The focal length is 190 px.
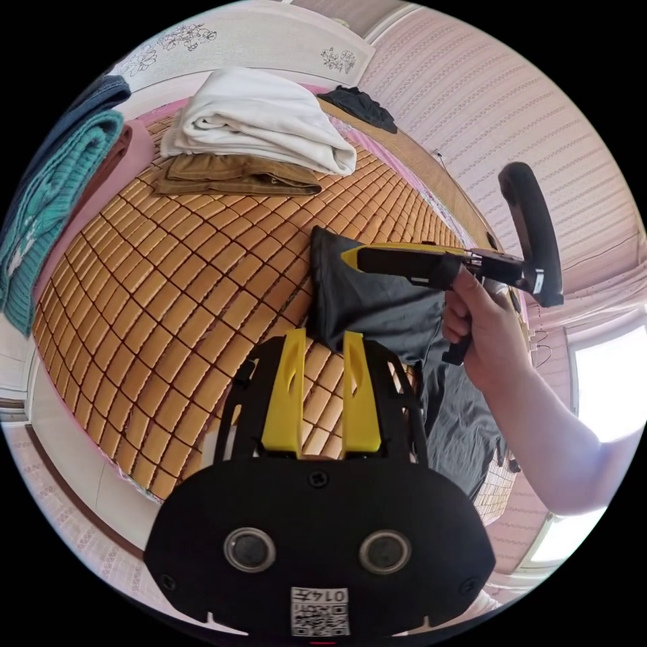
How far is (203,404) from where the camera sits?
0.474 ft

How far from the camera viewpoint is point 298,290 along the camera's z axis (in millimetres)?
213

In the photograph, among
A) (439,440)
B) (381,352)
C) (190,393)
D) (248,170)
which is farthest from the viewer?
(439,440)

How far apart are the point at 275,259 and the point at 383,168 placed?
47.3cm

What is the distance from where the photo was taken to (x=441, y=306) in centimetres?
31.6

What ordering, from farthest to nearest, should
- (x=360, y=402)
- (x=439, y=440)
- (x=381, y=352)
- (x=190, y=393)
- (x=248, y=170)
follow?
(x=439, y=440) → (x=248, y=170) → (x=190, y=393) → (x=381, y=352) → (x=360, y=402)

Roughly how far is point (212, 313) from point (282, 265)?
0.312 feet

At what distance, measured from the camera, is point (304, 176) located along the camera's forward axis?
228mm

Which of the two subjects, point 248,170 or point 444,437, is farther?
point 444,437

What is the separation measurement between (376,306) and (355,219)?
15.8 centimetres

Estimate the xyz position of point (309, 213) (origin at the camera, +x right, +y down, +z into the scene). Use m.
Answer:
(-0.024, -0.171, 0.247)

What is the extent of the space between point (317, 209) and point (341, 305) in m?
0.158

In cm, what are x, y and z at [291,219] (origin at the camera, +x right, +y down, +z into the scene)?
(-4.6, -15.1, 23.1)

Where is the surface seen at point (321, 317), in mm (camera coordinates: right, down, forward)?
(-4, -15, 211)

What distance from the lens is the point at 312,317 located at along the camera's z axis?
0.699ft

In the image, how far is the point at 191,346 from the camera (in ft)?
0.496

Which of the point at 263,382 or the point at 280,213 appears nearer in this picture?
the point at 263,382

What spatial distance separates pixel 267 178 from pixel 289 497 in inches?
12.64

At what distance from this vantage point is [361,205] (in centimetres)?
30.1

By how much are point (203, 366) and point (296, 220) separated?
215 mm

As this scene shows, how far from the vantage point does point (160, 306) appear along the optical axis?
0.143 m

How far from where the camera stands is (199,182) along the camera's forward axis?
173 mm

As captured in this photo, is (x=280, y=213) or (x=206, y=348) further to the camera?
(x=280, y=213)
